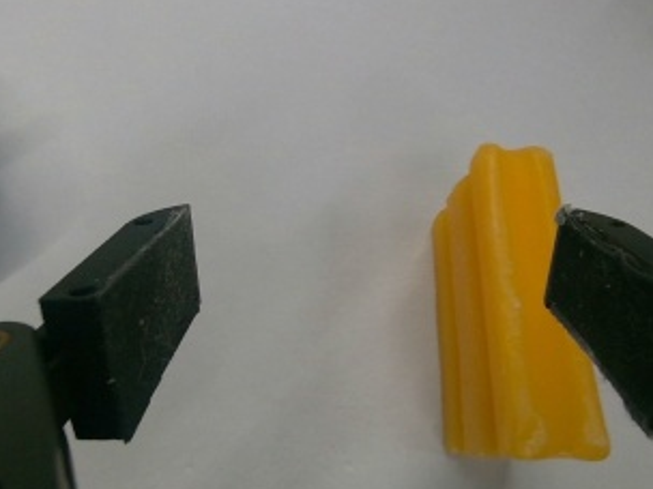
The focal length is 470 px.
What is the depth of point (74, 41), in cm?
26.0
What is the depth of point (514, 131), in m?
0.258
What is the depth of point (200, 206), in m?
0.228
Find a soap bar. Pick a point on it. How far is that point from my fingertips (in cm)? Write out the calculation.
Where the fingertips would meet: at (364, 224), depth ≈ 10.8 cm
Soap bar: at (523, 410), depth ≈ 13.6 cm
Forward = object depth - fingertip depth = 13.6 - 10.8 = 2.8 cm
Right of the fingertips ≈ 4.8 cm
Down from the fingertips ≈ 5.3 cm
Straight-line distance = √(forward² + right² + down²) = √(2.8² + 4.8² + 5.3²) = 7.7 cm
